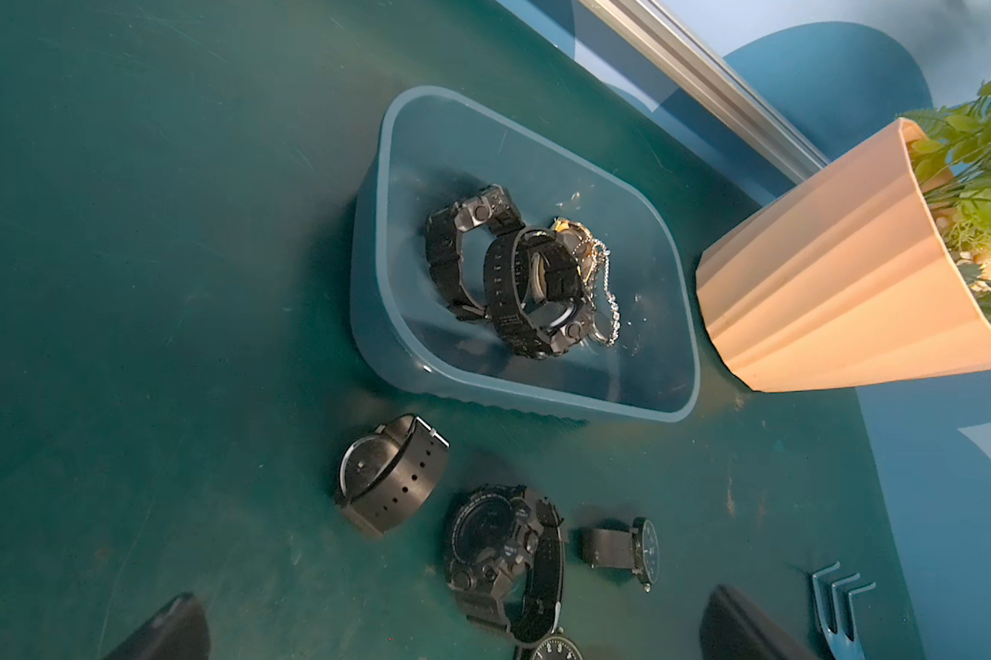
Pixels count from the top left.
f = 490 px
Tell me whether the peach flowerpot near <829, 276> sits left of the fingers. No.
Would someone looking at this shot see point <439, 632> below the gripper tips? Yes.
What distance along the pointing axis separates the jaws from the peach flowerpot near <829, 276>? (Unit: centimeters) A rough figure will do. 28 centimeters.
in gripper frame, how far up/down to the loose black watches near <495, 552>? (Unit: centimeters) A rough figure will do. 12 centimeters down.
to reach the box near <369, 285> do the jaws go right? No.
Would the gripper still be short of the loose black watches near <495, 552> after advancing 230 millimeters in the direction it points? No.
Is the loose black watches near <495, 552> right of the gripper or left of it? Right.
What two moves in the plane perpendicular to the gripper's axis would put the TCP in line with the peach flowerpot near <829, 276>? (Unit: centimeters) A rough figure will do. 28 centimeters right and 7 centimeters down.
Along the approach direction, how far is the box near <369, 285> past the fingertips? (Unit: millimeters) 142 millimeters.
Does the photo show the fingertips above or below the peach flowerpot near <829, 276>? Below.
